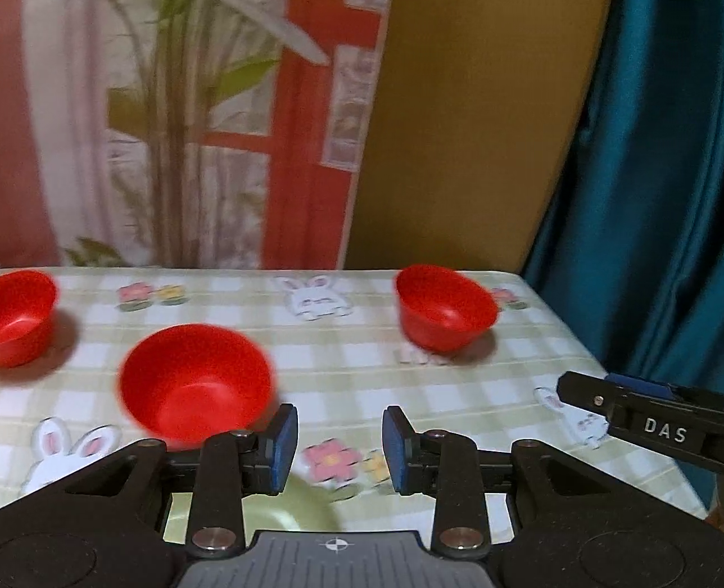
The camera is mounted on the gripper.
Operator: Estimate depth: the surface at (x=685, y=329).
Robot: approx. 16.4 inches
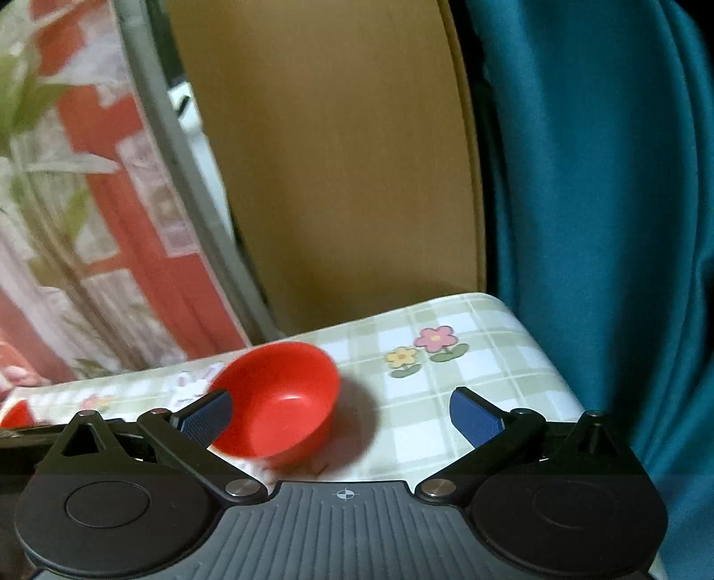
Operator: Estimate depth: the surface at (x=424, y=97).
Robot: approx. 11.0 inches
